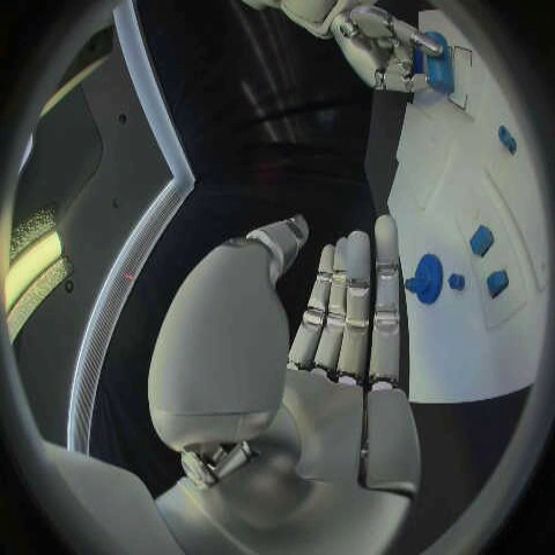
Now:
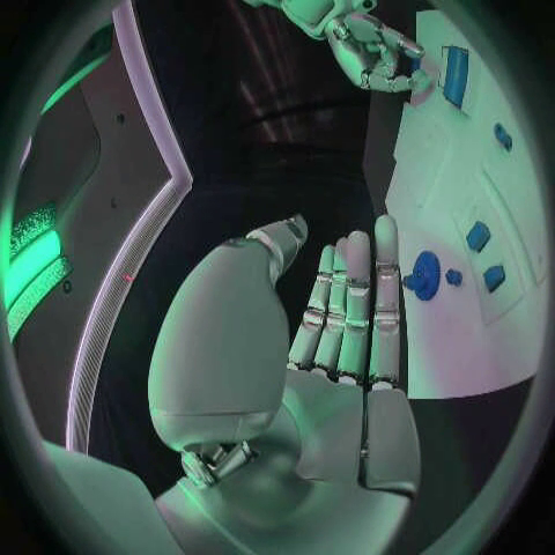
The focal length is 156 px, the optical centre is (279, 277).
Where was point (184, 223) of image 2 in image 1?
[185, 223]
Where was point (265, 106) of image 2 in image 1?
[267, 107]
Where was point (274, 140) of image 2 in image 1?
[276, 140]
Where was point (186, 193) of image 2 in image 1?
[188, 193]
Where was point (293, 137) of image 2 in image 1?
[294, 137]
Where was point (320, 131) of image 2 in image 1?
[322, 131]
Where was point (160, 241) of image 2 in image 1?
[161, 241]
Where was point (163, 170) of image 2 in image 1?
[165, 170]
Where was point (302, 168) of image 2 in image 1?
[303, 168]
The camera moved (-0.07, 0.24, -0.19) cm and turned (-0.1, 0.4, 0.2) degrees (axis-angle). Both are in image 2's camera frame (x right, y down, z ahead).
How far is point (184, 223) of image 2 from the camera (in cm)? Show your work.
Same point in image 1: (185, 223)
Lens distortion: too large to triangulate
Depth ≈ 108.3 cm
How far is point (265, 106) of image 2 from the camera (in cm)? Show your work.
Same point in image 1: (267, 107)
Lens distortion: small
Without the rotation = (267, 107) rotated by (0.1, -0.4, -0.2) degrees = (265, 106)
Shift in x = 265 - 265 = 0 px, too small to triangulate
Depth ≈ 70.9 cm
